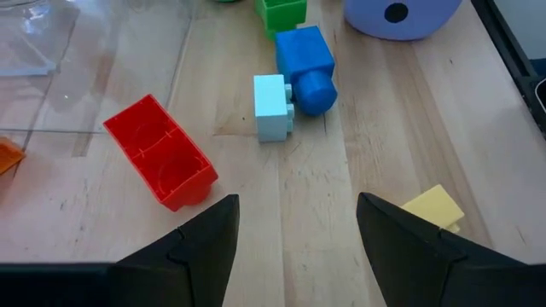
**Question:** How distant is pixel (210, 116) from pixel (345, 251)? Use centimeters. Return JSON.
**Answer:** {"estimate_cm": 12.8}

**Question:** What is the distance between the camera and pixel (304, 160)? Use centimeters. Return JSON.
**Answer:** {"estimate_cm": 18.4}

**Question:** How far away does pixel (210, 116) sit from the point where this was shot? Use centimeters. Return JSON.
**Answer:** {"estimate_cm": 20.0}

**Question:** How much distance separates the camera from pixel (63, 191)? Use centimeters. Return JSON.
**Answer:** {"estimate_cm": 17.5}

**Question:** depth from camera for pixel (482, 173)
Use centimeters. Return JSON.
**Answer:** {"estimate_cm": 17.9}

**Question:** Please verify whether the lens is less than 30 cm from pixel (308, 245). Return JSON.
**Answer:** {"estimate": true}

